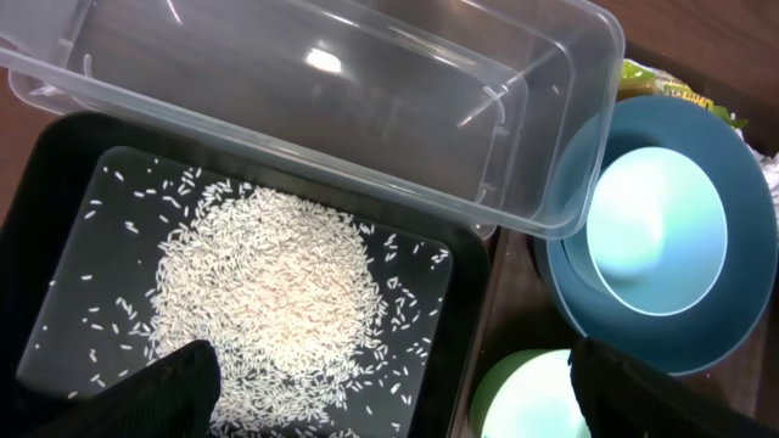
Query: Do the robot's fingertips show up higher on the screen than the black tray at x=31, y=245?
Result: no
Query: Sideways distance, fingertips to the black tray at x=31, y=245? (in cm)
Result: 21.0 cm left
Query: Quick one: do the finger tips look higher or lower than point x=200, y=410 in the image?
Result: higher
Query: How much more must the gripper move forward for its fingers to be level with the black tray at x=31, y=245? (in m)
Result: roughly 0.127 m
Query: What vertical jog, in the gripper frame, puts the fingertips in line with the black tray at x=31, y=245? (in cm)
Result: 4.1 cm down
